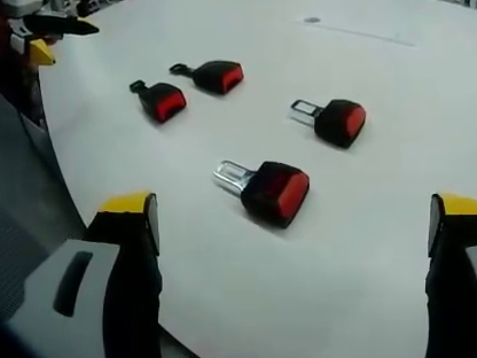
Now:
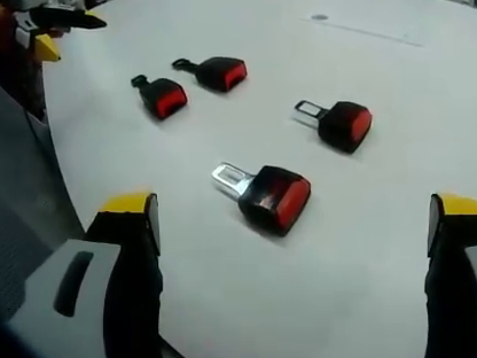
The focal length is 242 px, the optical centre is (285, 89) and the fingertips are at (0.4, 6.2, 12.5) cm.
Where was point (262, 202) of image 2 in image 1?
[263, 195]
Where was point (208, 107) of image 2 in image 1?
[206, 109]
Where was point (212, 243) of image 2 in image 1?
[215, 238]
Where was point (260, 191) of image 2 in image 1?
[261, 185]
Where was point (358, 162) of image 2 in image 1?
[354, 156]
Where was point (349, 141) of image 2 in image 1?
[344, 137]
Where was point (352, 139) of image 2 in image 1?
[347, 134]
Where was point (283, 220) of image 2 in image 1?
[284, 213]
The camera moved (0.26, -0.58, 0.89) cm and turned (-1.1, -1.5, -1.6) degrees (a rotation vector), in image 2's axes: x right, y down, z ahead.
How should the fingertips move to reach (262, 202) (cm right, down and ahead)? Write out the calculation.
Match in image 1: (263, 195)
Lens distortion: too large to triangulate
Estimated depth ≈ 17.1 cm
Right of the camera ≈ -1.8 cm
Down from the camera ≈ 8.6 cm
From the fingertips = (right, down, depth) - fingertips = (-1.8, 8.6, 17.1) - (0.4, 6.2, 12.5) = (-2.2, 2.4, 4.6) cm
Between the fingers? no
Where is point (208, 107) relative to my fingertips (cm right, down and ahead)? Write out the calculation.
Match in image 1: (206, 109)
Lens distortion: small
Corrected for the turn = (206, 109) rotated by (1.1, 1.5, 1.6) degrees = (213, 102)
Shift in x = 213 - 208 = 5 px, too small to triangulate
Estimated depth ≈ 31.8 cm
Right of the camera ≈ -10.6 cm
Down from the camera ≈ 2.4 cm
From the fingertips = (right, down, depth) - fingertips = (-10.6, 2.4, 31.8) - (0.4, 6.2, 12.5) = (-11.0, -3.8, 19.3) cm
Between the fingers? no
